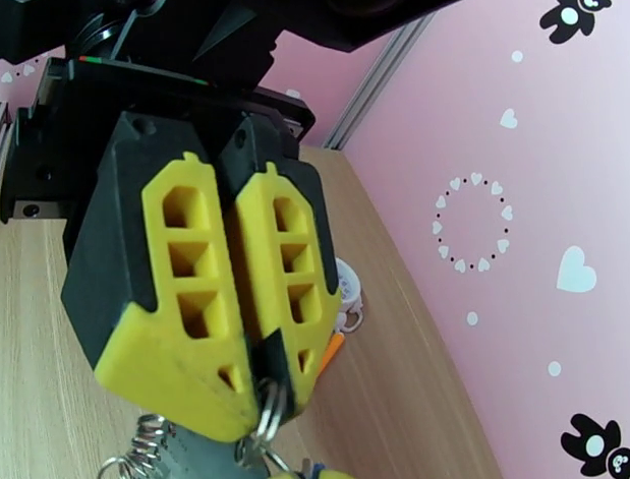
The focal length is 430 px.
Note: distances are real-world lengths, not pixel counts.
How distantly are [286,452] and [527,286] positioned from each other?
0.429m

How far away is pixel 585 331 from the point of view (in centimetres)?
50.8

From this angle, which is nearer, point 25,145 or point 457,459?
point 25,145

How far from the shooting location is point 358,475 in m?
0.473

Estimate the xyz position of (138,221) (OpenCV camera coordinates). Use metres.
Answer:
(-0.036, -0.004, 0.082)

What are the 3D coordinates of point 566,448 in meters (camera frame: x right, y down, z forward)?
(0.386, 0.305, 0.498)

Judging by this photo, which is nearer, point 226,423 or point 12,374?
point 226,423

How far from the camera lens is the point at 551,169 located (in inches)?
22.54

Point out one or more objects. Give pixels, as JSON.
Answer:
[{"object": "white disc", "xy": [349, 288]}]

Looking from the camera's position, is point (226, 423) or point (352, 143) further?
point (352, 143)

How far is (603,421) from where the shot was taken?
1.504ft

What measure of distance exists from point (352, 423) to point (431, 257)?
360 mm

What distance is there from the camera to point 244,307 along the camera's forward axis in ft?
0.347

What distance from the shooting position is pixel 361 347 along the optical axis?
0.621 meters

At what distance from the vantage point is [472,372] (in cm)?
66.5

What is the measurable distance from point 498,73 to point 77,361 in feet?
2.514

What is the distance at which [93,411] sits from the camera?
0.379 meters

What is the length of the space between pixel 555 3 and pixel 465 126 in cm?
30.3
